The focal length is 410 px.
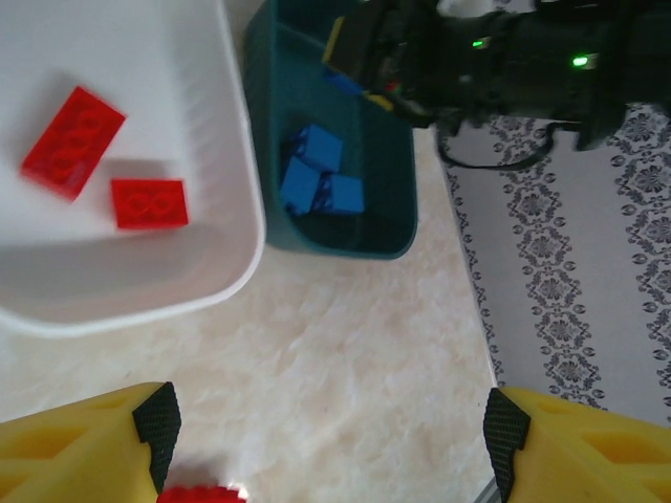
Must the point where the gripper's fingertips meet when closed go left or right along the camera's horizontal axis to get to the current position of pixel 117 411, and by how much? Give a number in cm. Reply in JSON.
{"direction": "left", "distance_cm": 4.0}

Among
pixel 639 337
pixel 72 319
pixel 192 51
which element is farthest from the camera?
pixel 639 337

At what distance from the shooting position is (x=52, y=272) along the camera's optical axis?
0.248 metres

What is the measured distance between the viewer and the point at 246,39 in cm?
35.1

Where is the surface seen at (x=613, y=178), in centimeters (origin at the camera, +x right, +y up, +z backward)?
(33.9, 9.1, -48.5)

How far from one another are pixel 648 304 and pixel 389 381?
0.330 m

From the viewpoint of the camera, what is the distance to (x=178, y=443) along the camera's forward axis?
28.5cm

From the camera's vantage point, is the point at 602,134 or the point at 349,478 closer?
the point at 602,134

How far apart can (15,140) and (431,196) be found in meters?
0.427

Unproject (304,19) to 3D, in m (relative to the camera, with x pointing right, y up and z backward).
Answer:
(-0.023, 0.225, -0.391)

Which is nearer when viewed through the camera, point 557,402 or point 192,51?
point 557,402

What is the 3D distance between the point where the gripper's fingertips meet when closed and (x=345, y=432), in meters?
0.319

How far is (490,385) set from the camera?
561mm

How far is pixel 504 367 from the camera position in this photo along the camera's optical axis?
638 millimetres

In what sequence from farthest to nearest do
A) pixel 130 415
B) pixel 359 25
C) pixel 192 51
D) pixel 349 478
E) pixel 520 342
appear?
pixel 520 342 → pixel 349 478 → pixel 192 51 → pixel 359 25 → pixel 130 415

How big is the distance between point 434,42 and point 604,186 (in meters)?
0.362

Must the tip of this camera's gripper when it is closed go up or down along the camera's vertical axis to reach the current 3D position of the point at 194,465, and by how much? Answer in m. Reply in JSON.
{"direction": "down", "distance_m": 0.115}

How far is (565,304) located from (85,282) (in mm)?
561

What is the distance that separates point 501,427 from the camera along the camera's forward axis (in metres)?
0.086

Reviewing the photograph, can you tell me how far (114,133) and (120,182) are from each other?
0.103ft

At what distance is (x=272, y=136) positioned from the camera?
0.957 ft

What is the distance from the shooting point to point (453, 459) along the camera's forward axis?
1.593 ft

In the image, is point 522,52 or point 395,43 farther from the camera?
point 395,43

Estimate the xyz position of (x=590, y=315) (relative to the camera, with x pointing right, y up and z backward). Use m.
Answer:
(0.343, -0.080, -0.534)

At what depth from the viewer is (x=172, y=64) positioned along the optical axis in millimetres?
313

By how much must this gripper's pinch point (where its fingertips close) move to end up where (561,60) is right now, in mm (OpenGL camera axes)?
(116, 132, -111)

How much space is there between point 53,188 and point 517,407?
264 mm
